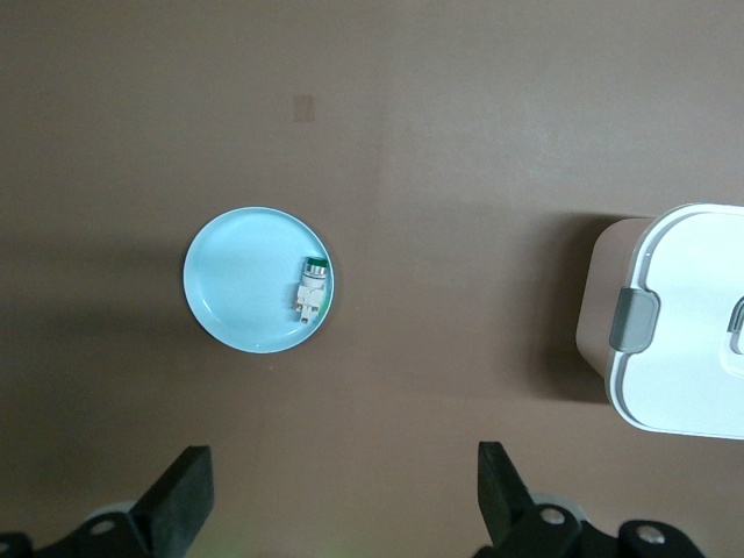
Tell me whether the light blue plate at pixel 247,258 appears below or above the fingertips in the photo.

Above

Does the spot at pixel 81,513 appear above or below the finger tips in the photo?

Below

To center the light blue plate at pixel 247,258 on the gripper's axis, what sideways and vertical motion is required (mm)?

Left by 152 mm / up by 58 mm

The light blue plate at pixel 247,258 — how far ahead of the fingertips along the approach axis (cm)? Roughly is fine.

41 cm

